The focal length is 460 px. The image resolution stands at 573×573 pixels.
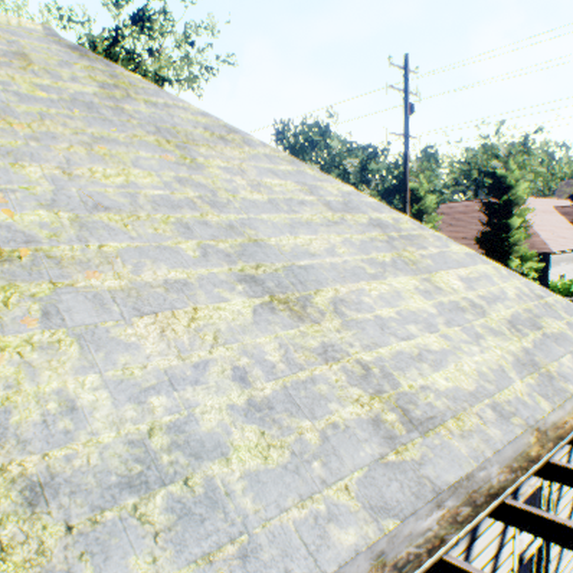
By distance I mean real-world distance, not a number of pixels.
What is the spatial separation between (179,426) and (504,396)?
2772 millimetres

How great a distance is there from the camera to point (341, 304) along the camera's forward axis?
3.85m

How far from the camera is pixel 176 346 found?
2.70 meters

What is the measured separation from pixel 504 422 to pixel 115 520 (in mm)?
2904

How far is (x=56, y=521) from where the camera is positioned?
5.58 feet

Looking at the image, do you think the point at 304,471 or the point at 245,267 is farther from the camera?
the point at 245,267

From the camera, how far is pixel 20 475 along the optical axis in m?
1.77

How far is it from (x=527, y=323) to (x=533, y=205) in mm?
41821

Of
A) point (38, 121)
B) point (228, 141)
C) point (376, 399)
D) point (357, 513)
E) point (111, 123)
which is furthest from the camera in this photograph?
point (228, 141)

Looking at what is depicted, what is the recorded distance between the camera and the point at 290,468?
7.77 feet

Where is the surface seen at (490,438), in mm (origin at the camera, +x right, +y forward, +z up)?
(1433, 3295, -1085)

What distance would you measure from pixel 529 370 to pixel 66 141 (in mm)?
4622

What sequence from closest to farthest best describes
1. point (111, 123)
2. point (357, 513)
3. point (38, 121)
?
point (357, 513) → point (38, 121) → point (111, 123)

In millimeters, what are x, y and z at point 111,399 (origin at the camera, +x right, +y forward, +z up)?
(-883, 2231, -573)

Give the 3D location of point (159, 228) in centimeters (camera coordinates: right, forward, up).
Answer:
(-100, 359, 45)

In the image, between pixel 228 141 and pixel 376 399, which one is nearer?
pixel 376 399

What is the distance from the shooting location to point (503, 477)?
10.7 ft

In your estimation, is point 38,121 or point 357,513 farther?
point 38,121

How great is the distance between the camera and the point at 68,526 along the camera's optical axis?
5.60 ft

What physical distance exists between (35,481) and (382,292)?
3.23 metres

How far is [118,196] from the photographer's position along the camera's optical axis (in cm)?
369

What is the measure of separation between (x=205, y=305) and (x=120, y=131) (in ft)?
8.24

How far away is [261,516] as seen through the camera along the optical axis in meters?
2.09
